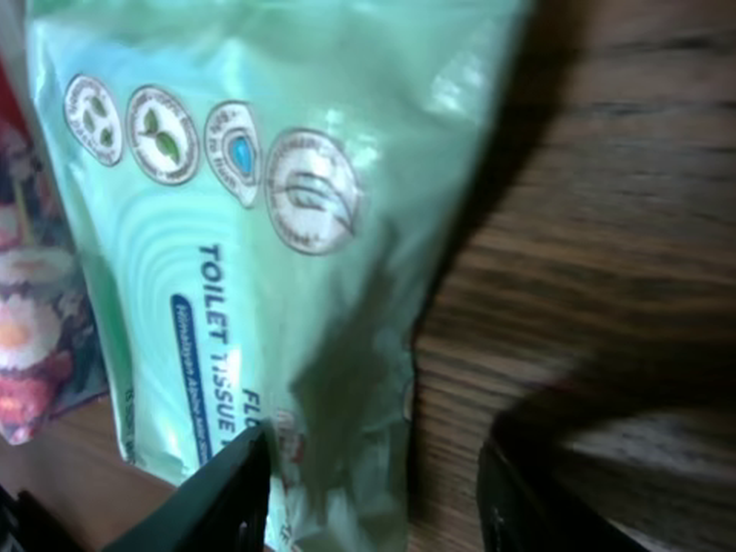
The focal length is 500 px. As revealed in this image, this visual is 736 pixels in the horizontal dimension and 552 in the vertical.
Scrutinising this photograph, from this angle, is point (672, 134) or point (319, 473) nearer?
point (672, 134)

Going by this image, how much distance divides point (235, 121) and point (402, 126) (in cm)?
2.1

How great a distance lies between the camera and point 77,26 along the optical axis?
0.069m

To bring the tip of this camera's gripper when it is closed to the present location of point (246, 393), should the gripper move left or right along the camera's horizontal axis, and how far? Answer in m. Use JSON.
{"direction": "left", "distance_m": 0.021}

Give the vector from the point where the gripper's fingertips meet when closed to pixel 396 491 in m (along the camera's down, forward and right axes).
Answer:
(0.009, 0.005, 0.005)

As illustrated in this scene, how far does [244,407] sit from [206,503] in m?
0.020

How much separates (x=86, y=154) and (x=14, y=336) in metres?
0.035

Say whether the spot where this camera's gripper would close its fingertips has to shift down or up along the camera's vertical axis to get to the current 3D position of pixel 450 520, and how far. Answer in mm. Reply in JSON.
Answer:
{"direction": "down", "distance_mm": 21}

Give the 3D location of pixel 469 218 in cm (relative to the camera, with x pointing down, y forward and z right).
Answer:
(-0.9, 8.2, 1.7)

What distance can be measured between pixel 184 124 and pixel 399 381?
0.058 m

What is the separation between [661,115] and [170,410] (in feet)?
0.305

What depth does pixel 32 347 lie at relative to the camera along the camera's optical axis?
0.088 metres

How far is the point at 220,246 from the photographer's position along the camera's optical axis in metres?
0.071

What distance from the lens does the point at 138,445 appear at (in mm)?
106

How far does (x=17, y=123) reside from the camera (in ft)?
0.275

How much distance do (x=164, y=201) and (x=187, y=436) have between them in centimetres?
4.7

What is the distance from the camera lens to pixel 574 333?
0.078 metres

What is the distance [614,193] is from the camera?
0.067m

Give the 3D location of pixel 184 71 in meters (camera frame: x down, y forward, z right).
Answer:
(-0.025, 0.061, -0.023)

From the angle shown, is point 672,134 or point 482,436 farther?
point 482,436

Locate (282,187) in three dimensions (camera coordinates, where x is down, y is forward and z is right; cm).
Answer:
(-1.1, 6.1, -1.0)

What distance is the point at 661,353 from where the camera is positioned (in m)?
0.072

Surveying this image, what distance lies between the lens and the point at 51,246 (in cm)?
8.9

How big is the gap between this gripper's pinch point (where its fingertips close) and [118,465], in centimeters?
21.2
